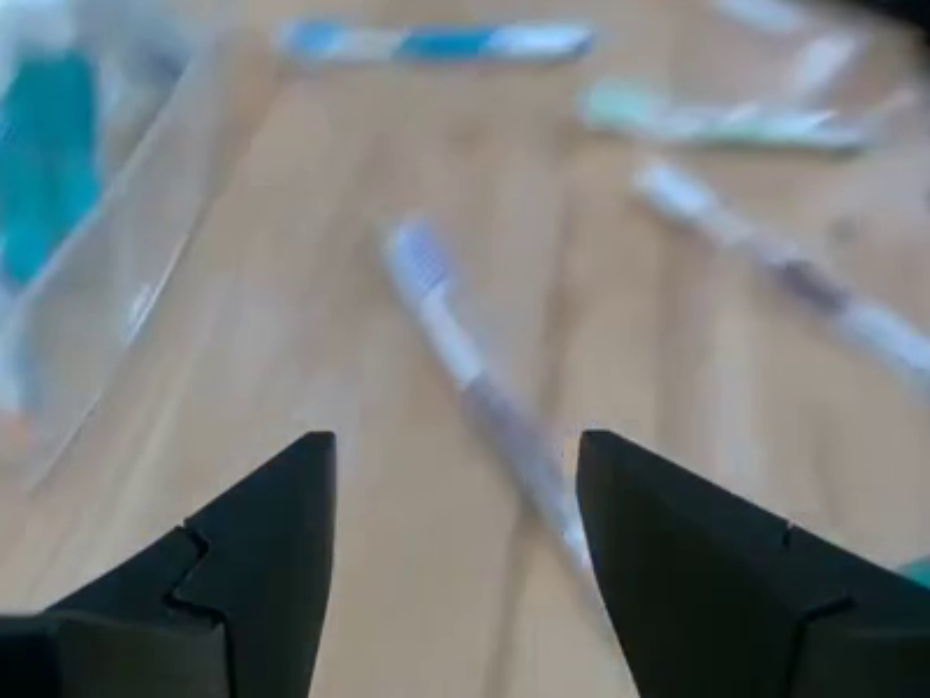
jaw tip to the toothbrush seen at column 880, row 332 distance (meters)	0.31
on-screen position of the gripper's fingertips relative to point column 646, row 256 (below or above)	below
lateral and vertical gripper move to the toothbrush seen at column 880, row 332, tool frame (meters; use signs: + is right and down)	(0.21, 0.06)
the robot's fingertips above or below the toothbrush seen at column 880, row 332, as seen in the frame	below
